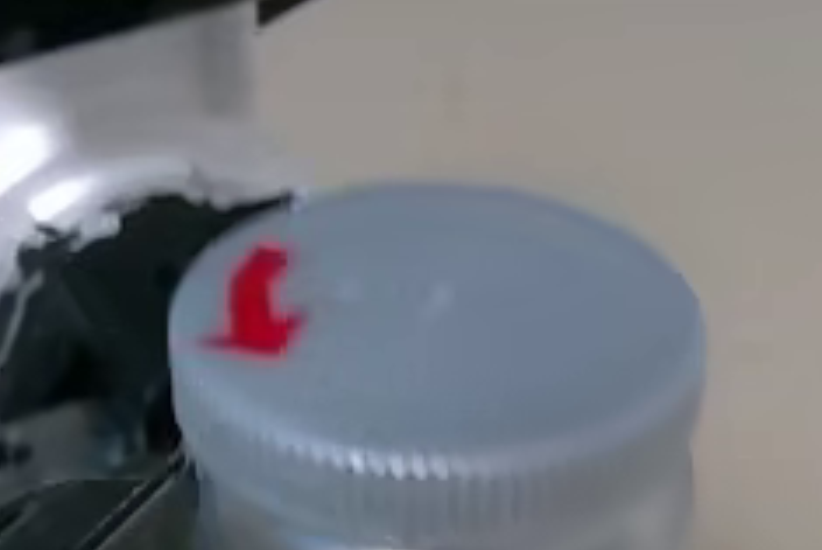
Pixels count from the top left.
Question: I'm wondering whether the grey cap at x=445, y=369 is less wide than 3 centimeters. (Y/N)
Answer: N

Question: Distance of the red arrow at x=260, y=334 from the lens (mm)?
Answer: 124 millimeters

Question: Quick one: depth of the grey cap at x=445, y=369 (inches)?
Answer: 4.7 inches

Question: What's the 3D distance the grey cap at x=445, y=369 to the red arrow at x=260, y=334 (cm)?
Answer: 1.8 centimeters

